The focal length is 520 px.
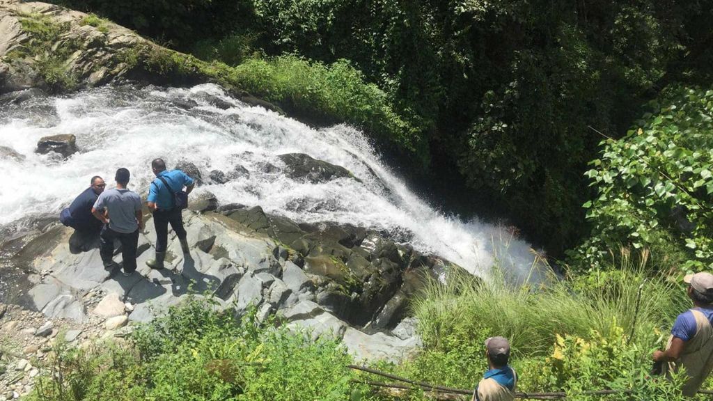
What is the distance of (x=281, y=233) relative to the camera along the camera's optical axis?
26.1ft

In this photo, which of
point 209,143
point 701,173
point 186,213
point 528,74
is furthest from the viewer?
point 528,74

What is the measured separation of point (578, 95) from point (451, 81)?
3.08m

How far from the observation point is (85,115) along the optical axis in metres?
9.71

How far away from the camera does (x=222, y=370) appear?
159 inches

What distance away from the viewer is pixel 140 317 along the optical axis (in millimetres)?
5602

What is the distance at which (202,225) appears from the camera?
7.06 m

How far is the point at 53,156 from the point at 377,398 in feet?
23.6

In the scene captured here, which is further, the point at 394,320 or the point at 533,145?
the point at 533,145

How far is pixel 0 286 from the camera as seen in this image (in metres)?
6.00

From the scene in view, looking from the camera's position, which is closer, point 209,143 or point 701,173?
point 701,173

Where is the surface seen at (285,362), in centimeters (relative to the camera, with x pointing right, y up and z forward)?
(-55, -127, 404)

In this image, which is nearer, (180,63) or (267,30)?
(180,63)

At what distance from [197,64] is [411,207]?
5968mm

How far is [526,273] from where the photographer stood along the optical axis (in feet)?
33.1

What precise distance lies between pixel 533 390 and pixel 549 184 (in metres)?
8.15

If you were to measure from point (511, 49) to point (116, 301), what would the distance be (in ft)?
32.8

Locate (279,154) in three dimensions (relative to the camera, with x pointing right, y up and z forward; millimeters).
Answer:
(-1485, 880, 9938)

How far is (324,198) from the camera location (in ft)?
30.2

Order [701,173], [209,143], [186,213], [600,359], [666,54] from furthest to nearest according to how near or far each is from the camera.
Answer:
[666,54]
[209,143]
[186,213]
[701,173]
[600,359]

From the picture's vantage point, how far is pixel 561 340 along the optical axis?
4.38 m

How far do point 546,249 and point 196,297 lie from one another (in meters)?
8.76

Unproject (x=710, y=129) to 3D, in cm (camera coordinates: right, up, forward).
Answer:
(470, 94, 684)
